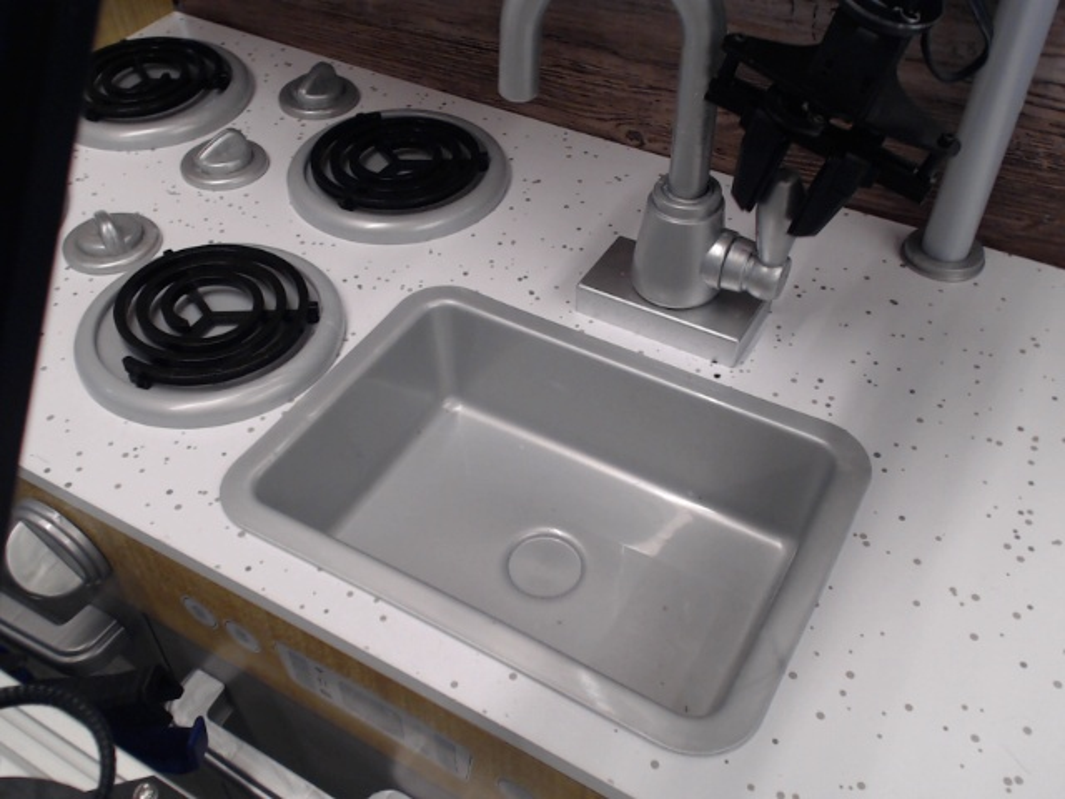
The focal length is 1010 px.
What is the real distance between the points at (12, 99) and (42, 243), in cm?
2.1
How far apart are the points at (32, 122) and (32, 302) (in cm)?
2.7
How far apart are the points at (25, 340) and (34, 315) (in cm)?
0.4
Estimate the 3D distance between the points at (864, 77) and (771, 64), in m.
0.040
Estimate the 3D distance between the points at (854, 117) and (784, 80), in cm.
3.1
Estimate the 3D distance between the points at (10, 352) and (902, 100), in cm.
36.6
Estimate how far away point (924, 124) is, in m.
0.404
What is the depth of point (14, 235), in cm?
13.8
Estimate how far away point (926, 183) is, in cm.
41.1
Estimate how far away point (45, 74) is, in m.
0.130
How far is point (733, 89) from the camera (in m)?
0.426
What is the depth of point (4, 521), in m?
0.161
